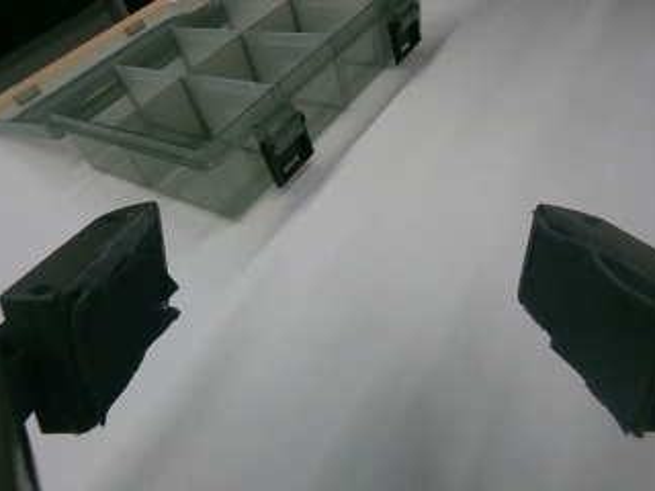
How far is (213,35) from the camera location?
26.3 cm

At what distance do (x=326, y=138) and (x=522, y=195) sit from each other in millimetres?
103

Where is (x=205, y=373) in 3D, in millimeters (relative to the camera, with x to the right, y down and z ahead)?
(-42, 45, 153)

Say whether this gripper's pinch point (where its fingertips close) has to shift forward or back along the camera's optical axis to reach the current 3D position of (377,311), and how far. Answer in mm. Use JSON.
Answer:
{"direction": "forward", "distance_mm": 49}

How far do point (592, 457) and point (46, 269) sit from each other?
5.17 inches

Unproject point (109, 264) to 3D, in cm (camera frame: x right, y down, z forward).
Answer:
(-3.8, 0.3, 7.6)

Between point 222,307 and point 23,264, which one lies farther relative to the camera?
point 23,264

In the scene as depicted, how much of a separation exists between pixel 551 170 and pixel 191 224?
16.1cm

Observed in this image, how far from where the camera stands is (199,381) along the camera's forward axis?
0.498ft

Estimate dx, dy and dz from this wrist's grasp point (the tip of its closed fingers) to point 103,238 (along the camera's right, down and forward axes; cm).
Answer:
(-4.3, 0.3, -2.8)

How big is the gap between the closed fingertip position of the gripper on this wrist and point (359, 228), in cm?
7.9

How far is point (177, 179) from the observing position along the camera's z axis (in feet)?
0.669

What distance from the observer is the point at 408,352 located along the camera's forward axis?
0.144m

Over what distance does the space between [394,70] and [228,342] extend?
193 millimetres

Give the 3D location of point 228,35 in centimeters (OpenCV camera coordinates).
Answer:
(-5.8, -12.2, 25.6)

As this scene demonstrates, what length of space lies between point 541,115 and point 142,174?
0.650 ft

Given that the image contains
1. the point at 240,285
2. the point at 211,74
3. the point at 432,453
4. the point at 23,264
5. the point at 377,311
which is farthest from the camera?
the point at 211,74

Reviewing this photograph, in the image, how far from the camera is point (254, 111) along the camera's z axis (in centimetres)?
18.6

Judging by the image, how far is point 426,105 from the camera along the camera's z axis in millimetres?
237

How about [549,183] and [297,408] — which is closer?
[297,408]

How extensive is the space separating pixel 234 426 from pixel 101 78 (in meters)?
0.216

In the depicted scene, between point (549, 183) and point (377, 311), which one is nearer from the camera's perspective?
point (377, 311)

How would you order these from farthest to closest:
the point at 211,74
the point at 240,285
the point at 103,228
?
the point at 211,74, the point at 240,285, the point at 103,228

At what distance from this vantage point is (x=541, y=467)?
4.52 inches

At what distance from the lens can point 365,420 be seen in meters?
0.132

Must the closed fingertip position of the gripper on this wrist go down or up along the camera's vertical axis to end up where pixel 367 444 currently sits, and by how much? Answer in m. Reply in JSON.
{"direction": "down", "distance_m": 0.062}

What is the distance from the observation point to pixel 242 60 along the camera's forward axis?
25.6 centimetres
